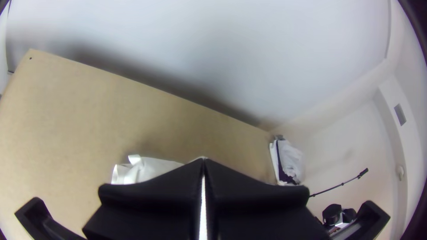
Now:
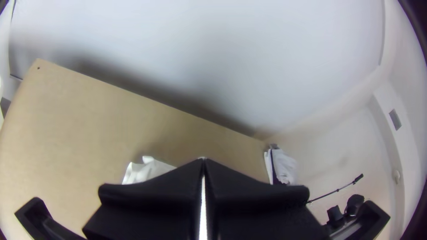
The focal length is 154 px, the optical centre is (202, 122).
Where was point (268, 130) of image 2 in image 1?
[273, 120]
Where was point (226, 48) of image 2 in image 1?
[229, 34]
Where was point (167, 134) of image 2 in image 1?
[167, 125]
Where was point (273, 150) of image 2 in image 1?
[279, 142]
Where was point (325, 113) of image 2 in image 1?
[331, 105]
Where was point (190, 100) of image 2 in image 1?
[193, 89]
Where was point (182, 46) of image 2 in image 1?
[182, 32]
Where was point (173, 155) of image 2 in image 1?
[172, 148]
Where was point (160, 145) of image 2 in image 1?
[159, 136]
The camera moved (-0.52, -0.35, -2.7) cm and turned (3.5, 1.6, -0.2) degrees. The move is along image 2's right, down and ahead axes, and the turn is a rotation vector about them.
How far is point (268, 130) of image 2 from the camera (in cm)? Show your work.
Match in image 1: (273, 120)
Lens distortion: too large to triangulate
Depth: about 111.5 cm
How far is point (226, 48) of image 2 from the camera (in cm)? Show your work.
Match in image 1: (229, 34)
Lens distortion: too large to triangulate
Depth: about 48.1 cm
